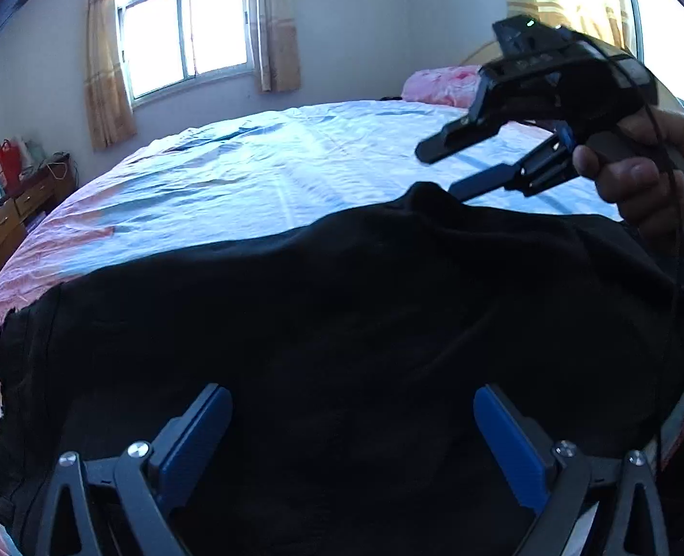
**What's the 3D distance the spot at pixel (328, 278) to the spot at pixel (284, 387)? (in mm) Answer in JSON.**
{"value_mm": 60}

**Depth estimate for the spot at pixel (522, 440), please. (in mm) Answer in JSON.**
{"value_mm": 62}

**What is the distance between the camera and the spot at pixel (276, 487)? (in mm) Answer in JSON.**
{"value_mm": 84}

